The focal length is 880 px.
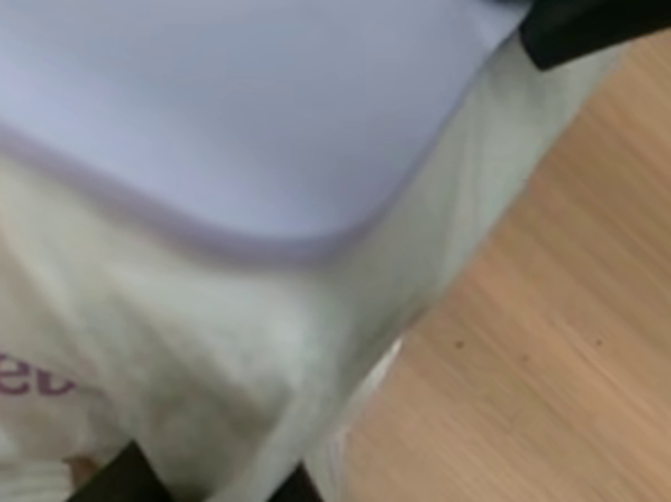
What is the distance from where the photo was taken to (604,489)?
0.185 meters

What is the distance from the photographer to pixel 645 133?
0.262m

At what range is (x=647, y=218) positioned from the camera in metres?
0.241

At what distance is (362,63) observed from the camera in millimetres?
100

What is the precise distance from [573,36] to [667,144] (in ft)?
0.591

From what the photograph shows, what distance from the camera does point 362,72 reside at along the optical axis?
0.326ft

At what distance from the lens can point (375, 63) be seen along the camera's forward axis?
0.101m

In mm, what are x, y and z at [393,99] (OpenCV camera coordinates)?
(6, -17, 99)

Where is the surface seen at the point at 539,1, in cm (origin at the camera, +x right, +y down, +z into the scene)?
(2.3, -2.9, 10.1)

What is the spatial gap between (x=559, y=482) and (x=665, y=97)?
0.484 feet

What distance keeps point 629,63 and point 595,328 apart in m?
0.107

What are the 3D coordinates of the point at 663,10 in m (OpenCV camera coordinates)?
(0.034, -0.025, 0.094)

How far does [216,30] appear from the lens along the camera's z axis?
0.098 m

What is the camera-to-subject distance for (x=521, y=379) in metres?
0.189

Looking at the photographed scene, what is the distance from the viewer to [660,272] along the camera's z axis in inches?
9.13
